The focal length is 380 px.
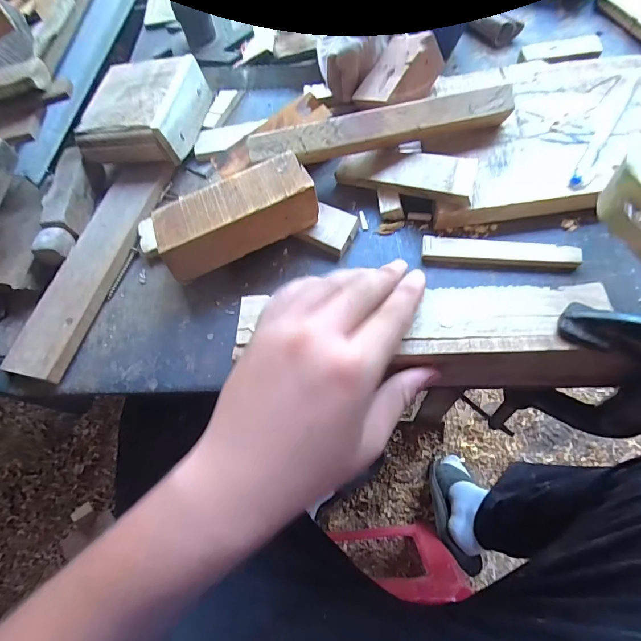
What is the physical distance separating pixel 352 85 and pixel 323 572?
43.1cm

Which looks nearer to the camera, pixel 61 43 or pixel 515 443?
pixel 61 43

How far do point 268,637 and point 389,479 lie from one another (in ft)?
2.042

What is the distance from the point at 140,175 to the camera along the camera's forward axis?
13.73 inches

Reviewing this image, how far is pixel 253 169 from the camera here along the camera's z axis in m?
0.284

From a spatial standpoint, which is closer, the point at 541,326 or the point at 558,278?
the point at 541,326

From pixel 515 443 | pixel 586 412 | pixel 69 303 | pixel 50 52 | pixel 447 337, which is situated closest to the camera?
pixel 447 337

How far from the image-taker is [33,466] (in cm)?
83.9

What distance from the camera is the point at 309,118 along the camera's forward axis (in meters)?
0.325

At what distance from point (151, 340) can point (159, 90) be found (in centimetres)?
22.7

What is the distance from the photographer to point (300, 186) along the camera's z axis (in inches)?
10.65

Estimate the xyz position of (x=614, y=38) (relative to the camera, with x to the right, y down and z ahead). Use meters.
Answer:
(0.284, -0.272, 0.369)

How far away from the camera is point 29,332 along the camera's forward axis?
0.290 m

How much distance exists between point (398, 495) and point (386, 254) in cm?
74.4

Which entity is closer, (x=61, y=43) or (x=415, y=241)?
(x=415, y=241)

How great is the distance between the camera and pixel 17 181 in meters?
0.374

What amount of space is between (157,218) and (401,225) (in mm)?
188

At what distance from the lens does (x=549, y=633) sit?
1.065 feet

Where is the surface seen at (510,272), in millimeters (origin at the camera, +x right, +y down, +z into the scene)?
(141, -36, 283)

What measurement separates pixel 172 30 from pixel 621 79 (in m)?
0.457

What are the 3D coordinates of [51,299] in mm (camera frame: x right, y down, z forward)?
(-214, -17, 304)

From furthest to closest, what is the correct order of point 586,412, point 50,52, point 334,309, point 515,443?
point 515,443 → point 50,52 → point 586,412 → point 334,309

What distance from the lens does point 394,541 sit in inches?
32.97
